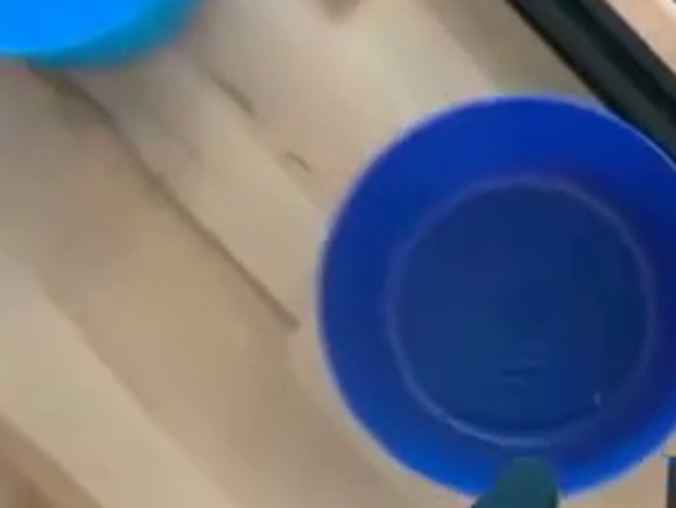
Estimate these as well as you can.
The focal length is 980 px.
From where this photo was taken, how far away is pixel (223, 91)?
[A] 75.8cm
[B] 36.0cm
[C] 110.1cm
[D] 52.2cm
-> B
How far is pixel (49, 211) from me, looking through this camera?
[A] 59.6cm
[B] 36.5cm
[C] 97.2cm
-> B
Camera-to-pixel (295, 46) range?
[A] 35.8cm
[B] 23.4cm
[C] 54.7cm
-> A
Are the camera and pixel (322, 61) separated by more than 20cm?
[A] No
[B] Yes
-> B
